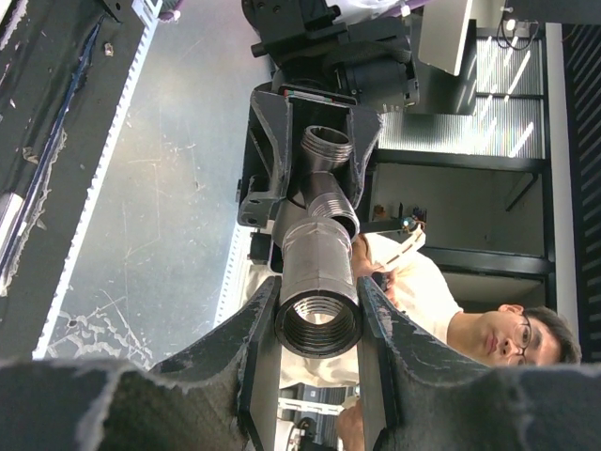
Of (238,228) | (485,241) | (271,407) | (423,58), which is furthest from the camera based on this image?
(485,241)

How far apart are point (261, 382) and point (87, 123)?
35.6 centimetres

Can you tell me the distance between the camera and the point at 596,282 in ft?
10.545

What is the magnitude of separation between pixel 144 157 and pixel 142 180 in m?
0.025

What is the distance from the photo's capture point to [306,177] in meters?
0.197

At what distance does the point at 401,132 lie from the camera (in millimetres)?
4304

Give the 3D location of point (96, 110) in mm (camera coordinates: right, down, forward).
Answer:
(-181, -103, 371)

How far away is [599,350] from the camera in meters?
3.058

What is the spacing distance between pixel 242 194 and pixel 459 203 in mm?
4262

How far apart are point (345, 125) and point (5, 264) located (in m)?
0.258

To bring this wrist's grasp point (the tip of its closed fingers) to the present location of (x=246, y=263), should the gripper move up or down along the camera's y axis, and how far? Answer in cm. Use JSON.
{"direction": "down", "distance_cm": 5.5}

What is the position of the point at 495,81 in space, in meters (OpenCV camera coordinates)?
(2.076, -1.536, 4.180)

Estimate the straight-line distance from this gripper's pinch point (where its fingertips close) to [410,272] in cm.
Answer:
93.3

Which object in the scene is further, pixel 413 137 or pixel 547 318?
pixel 413 137

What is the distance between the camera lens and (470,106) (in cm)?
416.6

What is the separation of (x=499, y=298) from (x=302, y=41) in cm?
439.6

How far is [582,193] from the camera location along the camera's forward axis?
355.7cm

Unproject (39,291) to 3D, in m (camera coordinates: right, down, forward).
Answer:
(-0.205, 0.052, 0.329)

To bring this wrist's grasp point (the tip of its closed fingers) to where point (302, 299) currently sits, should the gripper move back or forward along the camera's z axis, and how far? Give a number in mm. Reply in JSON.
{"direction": "back", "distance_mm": 34}

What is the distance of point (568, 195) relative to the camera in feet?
12.202

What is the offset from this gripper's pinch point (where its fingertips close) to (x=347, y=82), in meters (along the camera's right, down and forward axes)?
(0.030, -0.132, 0.168)

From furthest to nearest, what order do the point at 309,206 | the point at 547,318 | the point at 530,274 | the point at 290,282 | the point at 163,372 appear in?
the point at 530,274 → the point at 547,318 → the point at 309,206 → the point at 290,282 → the point at 163,372

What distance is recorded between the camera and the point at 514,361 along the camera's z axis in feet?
3.042

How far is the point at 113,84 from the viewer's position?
38.9 cm

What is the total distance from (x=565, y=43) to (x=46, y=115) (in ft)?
17.004

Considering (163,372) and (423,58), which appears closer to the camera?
(163,372)

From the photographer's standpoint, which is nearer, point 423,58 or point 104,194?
point 104,194
